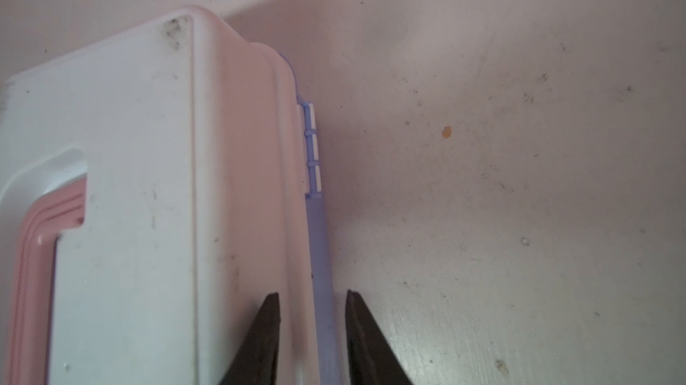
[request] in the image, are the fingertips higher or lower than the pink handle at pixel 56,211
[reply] Lower.
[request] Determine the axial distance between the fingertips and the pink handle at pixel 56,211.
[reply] 2.7 cm.
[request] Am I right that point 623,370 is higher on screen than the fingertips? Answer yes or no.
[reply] No.
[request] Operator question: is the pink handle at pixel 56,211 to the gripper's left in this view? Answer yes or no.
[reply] Yes.
